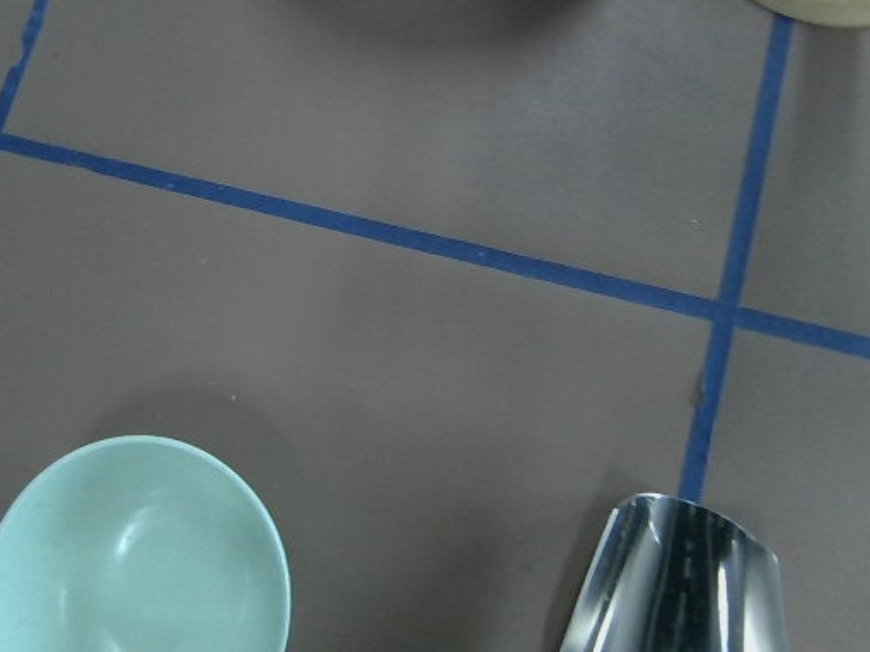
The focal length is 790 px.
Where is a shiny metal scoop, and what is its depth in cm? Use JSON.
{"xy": [679, 611], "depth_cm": 32.9}
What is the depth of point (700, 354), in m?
0.371
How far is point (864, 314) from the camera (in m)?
0.366
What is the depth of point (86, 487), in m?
0.364
